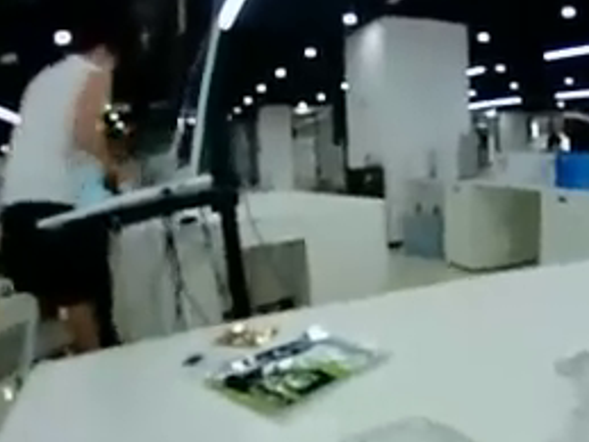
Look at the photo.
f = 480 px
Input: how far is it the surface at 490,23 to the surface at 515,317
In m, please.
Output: about 5.514 metres
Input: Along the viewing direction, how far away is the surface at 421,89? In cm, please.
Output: about 472.0 centimetres
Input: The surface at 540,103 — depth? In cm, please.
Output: about 528.3 centimetres
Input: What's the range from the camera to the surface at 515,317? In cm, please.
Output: about 51.8 centimetres
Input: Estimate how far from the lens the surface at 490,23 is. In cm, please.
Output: about 502.9 centimetres
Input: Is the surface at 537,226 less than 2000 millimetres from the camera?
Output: no
